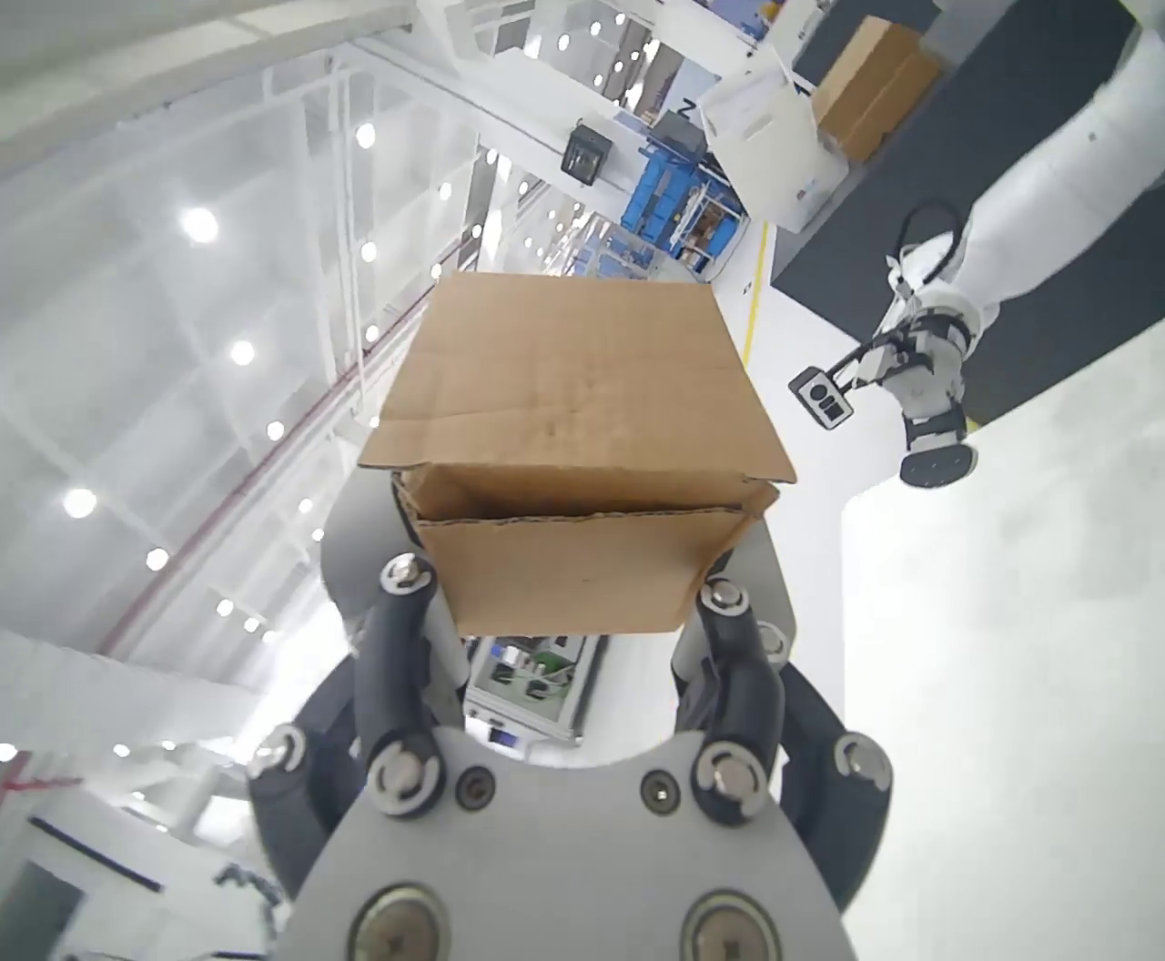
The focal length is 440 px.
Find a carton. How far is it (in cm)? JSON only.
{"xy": [565, 436], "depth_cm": 8.9}
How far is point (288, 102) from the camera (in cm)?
532.9
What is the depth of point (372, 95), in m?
6.057
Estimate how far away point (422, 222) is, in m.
7.573
